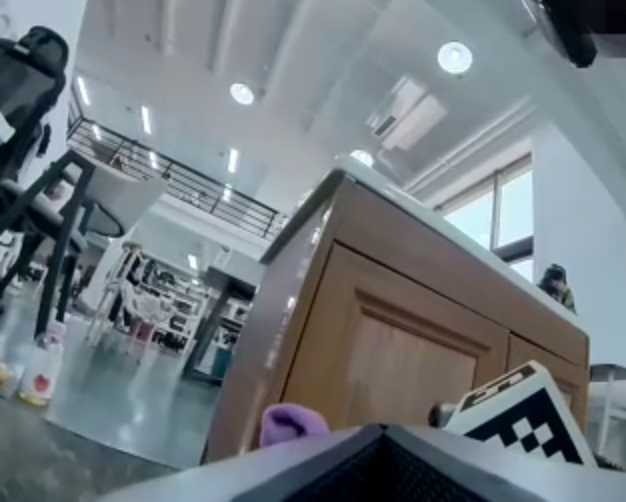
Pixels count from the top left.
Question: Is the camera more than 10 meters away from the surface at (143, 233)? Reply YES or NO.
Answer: NO

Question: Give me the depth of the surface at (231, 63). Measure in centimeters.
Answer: 704.8 centimeters

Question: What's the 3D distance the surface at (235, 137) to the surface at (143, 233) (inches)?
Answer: 125.3 inches

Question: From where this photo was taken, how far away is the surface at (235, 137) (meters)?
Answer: 7.616 meters

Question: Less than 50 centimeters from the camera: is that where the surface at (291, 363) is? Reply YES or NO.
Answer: YES

